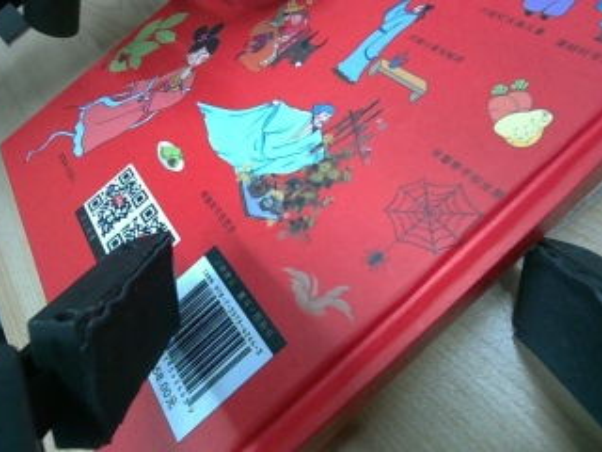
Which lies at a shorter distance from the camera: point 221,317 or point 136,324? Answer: point 136,324
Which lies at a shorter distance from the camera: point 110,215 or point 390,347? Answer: point 390,347
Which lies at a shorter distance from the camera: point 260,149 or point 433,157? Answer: point 433,157
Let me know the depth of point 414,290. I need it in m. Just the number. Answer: 0.077
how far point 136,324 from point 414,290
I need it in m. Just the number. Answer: 0.050
